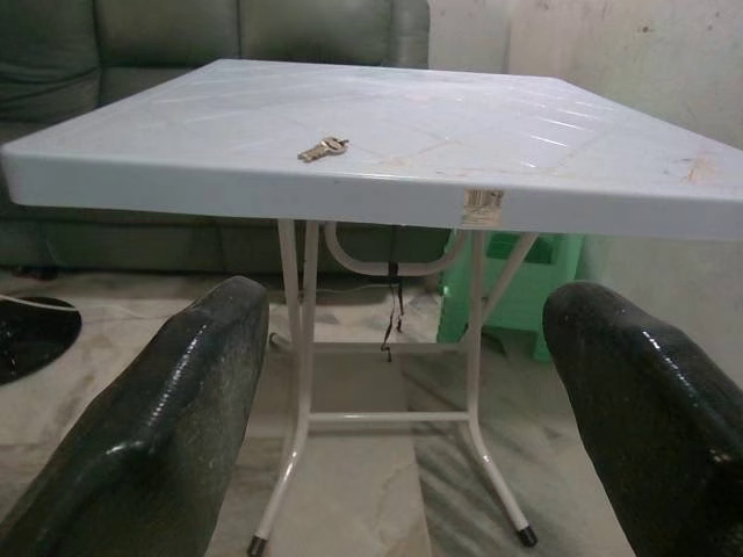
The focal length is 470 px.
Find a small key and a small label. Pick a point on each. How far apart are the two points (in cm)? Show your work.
Small key: pixel (329, 145), depth ≈ 41.8 cm
Small label: pixel (481, 214), depth ≈ 39.3 cm
Gap in the image plane ≈ 14.4 cm
Depth gap = 41.8 − 39.3 = 2.5 cm
Distance = √(gap in the image plane² + depth gap²) = √(14.4² + 2.5²) = 14.6 cm
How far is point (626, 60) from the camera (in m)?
1.12
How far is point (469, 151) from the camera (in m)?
0.45
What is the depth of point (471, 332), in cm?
89.7
